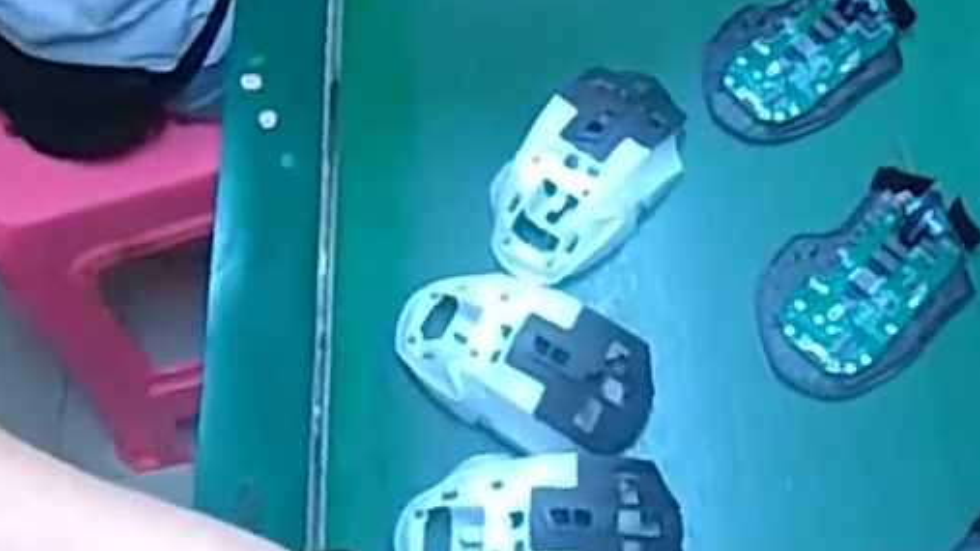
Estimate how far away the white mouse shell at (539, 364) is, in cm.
54.4
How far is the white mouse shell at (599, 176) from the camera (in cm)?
58.4
